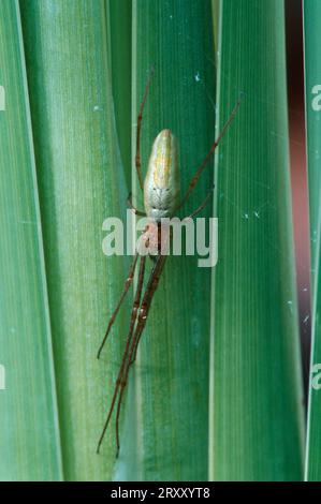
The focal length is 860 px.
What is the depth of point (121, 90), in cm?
6.7
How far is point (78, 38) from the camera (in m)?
0.064
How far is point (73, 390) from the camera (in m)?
0.069
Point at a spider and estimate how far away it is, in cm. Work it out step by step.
Pixel: (151, 239)
Opposite edges: (97, 451), (151, 72)
Apparent span = √((151 − 97)² + (451 − 72)²) = 383 px
Physical span ≈ 3.1 cm
Depth = focal length × physical span ÷ apparent span = 860 × 3.1 ÷ 383 = 7.0 cm
